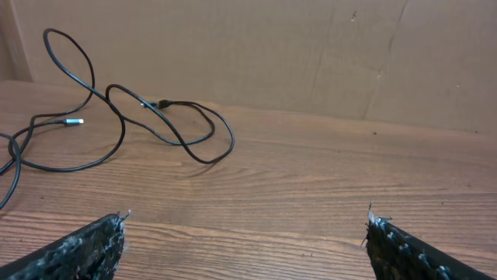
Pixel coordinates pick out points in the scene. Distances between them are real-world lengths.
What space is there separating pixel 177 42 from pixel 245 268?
47.8 centimetres

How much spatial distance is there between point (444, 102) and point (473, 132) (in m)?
0.129

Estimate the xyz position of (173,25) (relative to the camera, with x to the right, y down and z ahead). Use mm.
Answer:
(-162, -246, 535)

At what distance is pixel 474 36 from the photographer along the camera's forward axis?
1.789ft

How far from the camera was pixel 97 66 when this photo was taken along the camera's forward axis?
57.6 centimetres

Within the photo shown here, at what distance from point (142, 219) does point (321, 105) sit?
1.574ft

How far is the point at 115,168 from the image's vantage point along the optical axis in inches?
14.42

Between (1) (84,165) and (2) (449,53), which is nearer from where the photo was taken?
(1) (84,165)

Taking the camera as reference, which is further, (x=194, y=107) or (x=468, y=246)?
(x=194, y=107)

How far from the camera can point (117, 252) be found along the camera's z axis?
0.091 m

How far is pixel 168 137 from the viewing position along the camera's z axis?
45.3 cm

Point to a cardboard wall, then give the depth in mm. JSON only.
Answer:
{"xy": [326, 54], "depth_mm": 565}

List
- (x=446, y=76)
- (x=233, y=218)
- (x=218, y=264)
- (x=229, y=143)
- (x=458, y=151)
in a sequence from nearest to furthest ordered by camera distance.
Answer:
(x=218, y=264) → (x=233, y=218) → (x=229, y=143) → (x=458, y=151) → (x=446, y=76)

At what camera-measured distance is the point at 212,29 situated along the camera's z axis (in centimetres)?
54.0

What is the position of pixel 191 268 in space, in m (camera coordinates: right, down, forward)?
(-0.058, 0.128, 0.252)

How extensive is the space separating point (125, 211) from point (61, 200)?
8.0 cm

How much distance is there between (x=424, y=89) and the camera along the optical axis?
603 millimetres

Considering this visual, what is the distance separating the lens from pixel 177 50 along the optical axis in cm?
55.9
